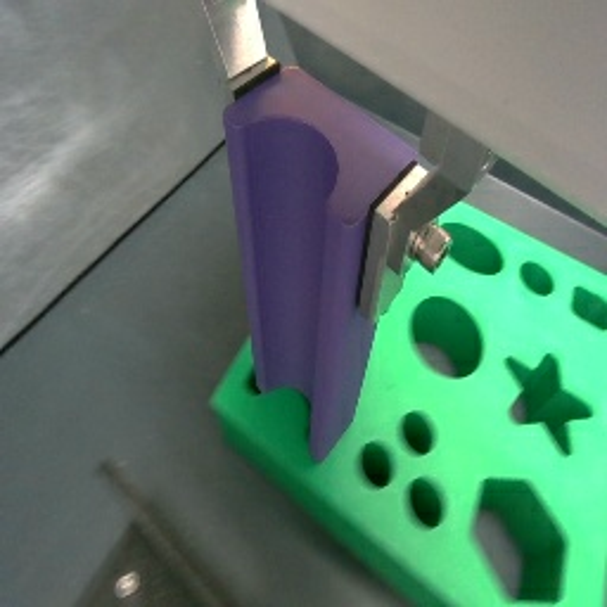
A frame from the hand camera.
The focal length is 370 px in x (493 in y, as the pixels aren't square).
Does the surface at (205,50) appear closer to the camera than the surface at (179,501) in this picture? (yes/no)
No
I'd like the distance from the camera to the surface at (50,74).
33.6 cm
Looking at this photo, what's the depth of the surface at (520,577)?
23.8 cm
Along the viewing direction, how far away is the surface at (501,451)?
22.7 cm
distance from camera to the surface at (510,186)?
41.0 cm
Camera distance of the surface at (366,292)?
13.5 cm
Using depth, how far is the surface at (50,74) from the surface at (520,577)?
48.1 cm
